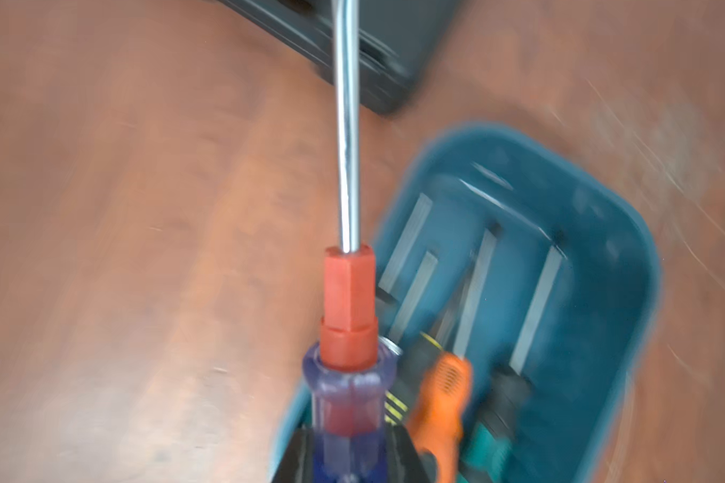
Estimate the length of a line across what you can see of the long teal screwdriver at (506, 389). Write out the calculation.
Real size ≈ 2.6 cm
Edge pixels: (490, 384), (528, 396)
Apparent size = √((528 − 490)² + (396 − 384)²) = 40 px
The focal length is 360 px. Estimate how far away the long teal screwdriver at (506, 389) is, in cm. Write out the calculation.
Distance from the camera = focal length × real size ÷ apparent size = 360 × 2.6 ÷ 40 = 23.4 cm
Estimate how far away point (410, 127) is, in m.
0.27
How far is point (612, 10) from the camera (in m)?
0.30
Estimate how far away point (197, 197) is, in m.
0.25
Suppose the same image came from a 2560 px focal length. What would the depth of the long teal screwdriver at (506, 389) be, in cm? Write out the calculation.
Distance from the camera = focal length × real size ÷ apparent size = 2560 × 2.6 ÷ 40 = 166.4 cm
